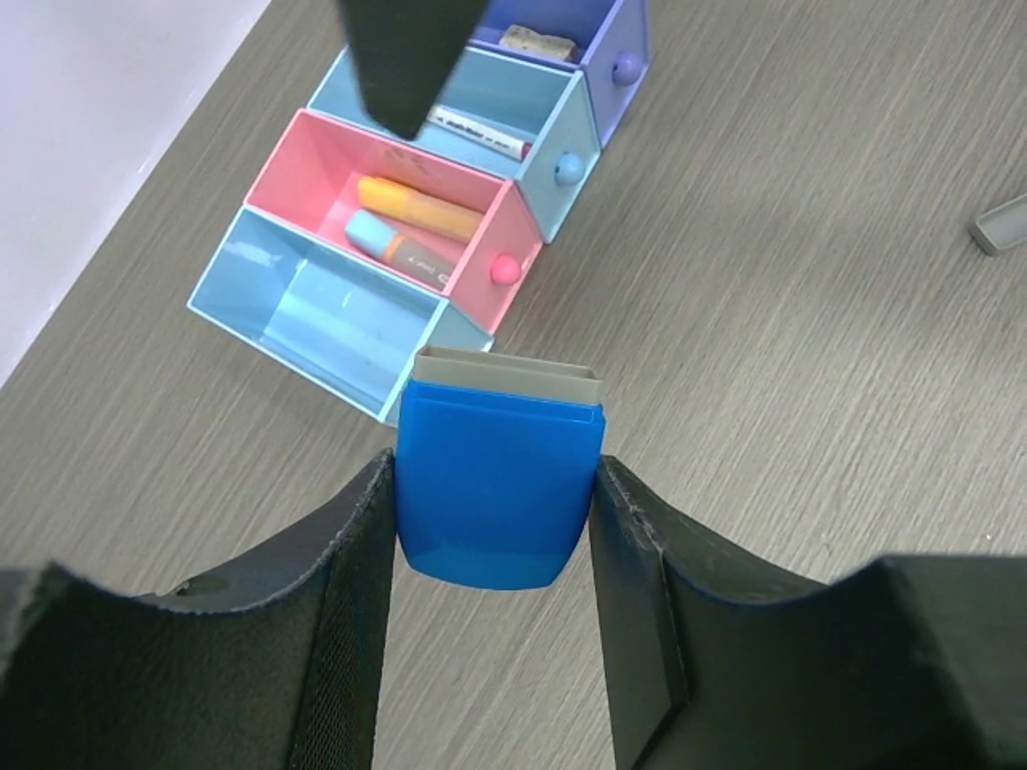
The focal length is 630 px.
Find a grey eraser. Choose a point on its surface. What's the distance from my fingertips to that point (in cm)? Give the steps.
Where the fingertips would meet: pixel (500, 465), depth ≈ 14.9 cm
Grey eraser: pixel (493, 372), depth ≈ 12.9 cm
Forward = object depth - fingertip depth = 12.9 - 14.9 = -2.0 cm
Right of the fingertips ≈ -0.1 cm
Down from the fingertips ≈ -2.1 cm
Total distance = √(forward² + right² + down²) = √((-2.0)² + (-0.1)² + (-2.1)²) = 2.9 cm
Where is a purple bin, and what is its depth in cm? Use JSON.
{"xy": [607, 31], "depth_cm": 35.6}
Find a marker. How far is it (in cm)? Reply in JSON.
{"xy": [511, 143], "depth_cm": 42.3}
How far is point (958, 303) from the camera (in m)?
0.337
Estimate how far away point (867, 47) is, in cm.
39.0
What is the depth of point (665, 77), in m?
0.423
